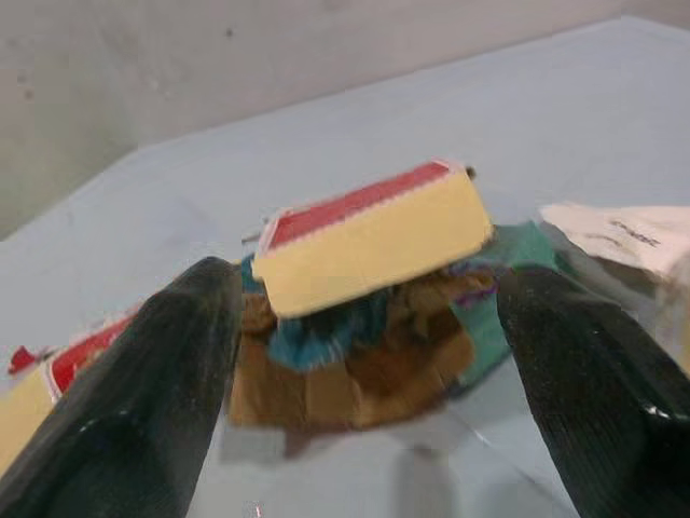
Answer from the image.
### How big is the depth gap between the spot at (x=45, y=78) and the spot at (x=262, y=474)?
Approx. 66.9 centimetres.

### What's the z-distance of the spot at (x=188, y=370) from the camera?
Approx. 6.7 centimetres.

### What depth would a depth sensor at the camera report for the spot at (x=626, y=302)?
Approx. 16.5 centimetres.

### The spot at (x=400, y=318) and the spot at (x=609, y=136): which one is nearer to the camera?
The spot at (x=400, y=318).

### How far does the camera sit from the spot at (x=335, y=263)?
Approx. 14.8 centimetres.

### Measure the straight-line distance from the spot at (x=626, y=302) to the spot at (x=188, y=370).
Approx. 16.4 centimetres.

